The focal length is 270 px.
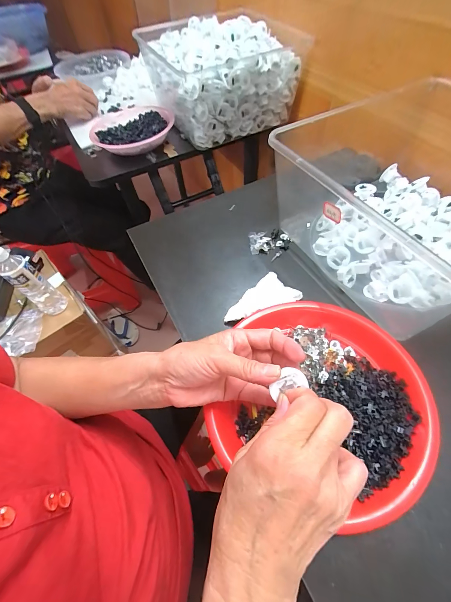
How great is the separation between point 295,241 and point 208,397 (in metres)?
0.306

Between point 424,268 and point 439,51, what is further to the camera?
point 439,51

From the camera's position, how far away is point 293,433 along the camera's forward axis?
0.526 ft

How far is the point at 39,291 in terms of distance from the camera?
69.6 centimetres

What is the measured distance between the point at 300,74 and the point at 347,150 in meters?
0.194

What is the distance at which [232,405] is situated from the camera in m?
0.287

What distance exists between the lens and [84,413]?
0.284 metres

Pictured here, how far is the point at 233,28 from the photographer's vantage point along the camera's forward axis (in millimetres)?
584

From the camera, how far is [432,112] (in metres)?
0.423

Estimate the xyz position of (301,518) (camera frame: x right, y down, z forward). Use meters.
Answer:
(0.044, 0.127, 0.143)

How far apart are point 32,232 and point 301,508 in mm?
1018

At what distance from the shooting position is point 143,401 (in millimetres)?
252

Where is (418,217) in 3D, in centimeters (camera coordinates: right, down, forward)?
(30.3, -12.7, 42.7)

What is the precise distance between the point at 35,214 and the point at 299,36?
31.96 inches

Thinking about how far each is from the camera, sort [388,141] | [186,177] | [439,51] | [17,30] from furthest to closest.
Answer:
[186,177]
[17,30]
[388,141]
[439,51]

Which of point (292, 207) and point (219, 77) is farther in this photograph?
point (219, 77)

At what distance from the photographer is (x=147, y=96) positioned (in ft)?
2.525

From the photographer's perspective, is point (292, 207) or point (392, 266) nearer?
point (392, 266)

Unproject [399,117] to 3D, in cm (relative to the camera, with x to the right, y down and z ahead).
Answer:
(28.8, -29.9, 46.5)

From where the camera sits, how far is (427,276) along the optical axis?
36.4 centimetres

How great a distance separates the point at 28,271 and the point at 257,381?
0.641 metres

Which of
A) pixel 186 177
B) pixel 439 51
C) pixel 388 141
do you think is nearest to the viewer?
pixel 439 51

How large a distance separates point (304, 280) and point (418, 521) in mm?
302
